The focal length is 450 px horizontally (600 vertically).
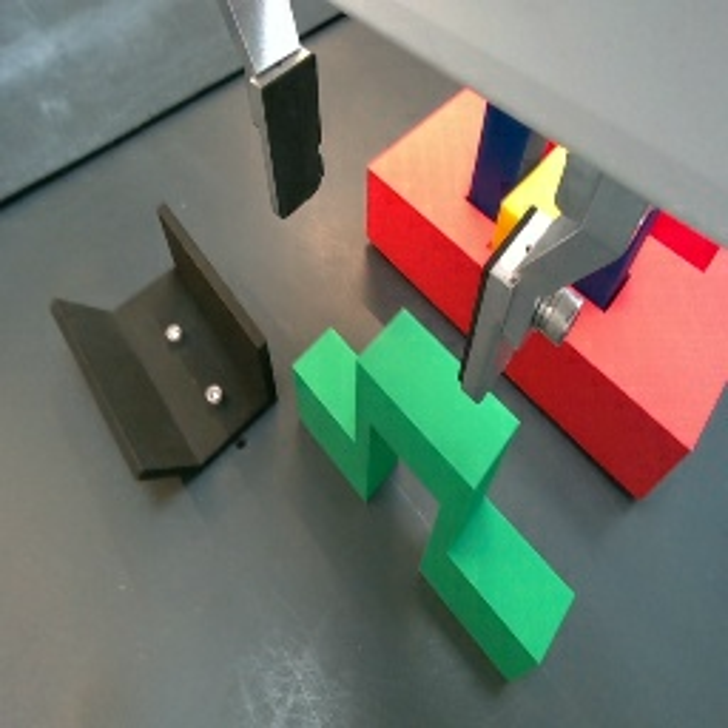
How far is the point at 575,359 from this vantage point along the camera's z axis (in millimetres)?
246

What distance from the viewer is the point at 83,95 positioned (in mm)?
391

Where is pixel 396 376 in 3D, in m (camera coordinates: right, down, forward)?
(0.017, 0.004, 0.180)

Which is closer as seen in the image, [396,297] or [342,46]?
[396,297]

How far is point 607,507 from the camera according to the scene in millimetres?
260

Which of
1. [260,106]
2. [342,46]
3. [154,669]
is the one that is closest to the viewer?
[260,106]

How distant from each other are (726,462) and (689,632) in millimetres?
92

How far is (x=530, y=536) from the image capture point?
252 millimetres

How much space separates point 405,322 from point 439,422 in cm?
3.8

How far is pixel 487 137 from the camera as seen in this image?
0.264m

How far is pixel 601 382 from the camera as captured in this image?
0.786 ft

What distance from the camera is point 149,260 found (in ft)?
1.131

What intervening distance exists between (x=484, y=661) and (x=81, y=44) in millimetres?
477

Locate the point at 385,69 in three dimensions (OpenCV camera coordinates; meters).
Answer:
(0.031, -0.232, 0.463)

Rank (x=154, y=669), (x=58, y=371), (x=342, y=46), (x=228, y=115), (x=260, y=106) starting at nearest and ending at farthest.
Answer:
(x=260, y=106) < (x=154, y=669) < (x=58, y=371) < (x=228, y=115) < (x=342, y=46)

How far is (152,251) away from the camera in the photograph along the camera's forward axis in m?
0.349

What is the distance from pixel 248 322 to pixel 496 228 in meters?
0.152

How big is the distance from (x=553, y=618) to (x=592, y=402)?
3.97 inches

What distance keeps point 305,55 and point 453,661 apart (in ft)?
0.709

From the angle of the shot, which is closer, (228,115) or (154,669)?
(154,669)

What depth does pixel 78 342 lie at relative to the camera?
0.862ft

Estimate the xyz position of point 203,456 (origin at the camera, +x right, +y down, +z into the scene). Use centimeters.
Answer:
(-9.1, 4.2, 26.5)

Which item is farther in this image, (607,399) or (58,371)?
(58,371)
